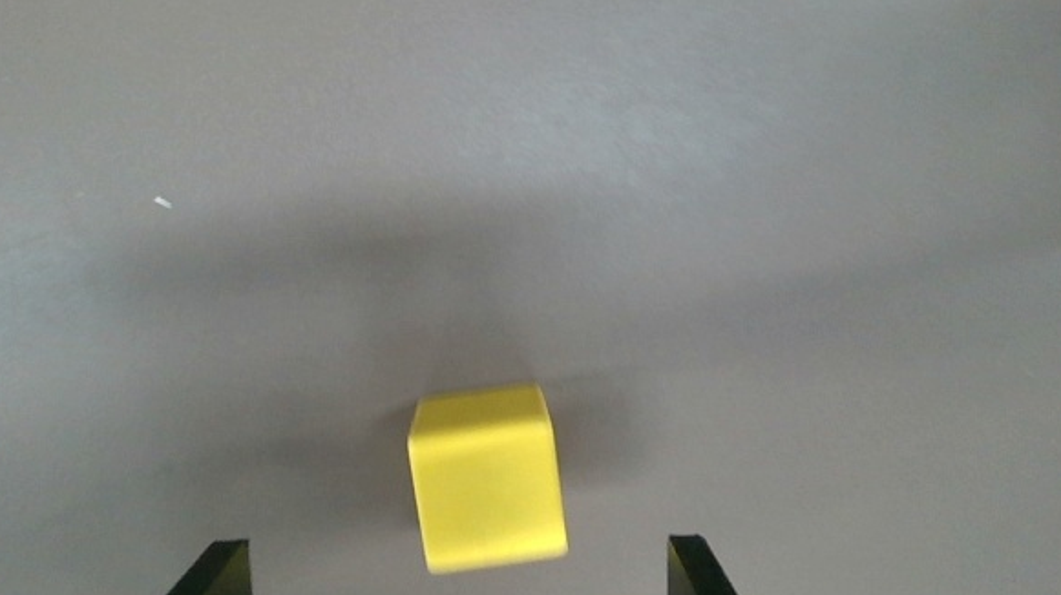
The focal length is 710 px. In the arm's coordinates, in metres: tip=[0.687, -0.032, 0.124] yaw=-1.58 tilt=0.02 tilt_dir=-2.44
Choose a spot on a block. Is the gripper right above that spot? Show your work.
Block: at (488, 479)
Spot straight below the gripper: (470, 435)
Gap right in the picture ≈ 0.006 m
Gap up in the picture ≈ -0.015 m
Picture right, in the arm's axes = (cos(yaw), sin(yaw)) = (cos(-1.58), sin(-1.58)) = (-0.009, -1.000)
Picture up, in the arm's axes = (-sin(yaw), cos(yaw)) = (1.000, -0.009)
Move = gap right × picture right + gap up × picture up = 0.006 × (-0.009, -1.000) + (-0.015) × (1.000, -0.009) = (-0.015, -0.006) m
Goal = tip + move = (0.687, -0.032) + (-0.015, -0.006) = (0.672, -0.038) m
Distance to move = √((-0.015)² + (-0.006)²) = 0.016 m
Lined up (within 0.02 m)? 0.016 < 0.02, so yes
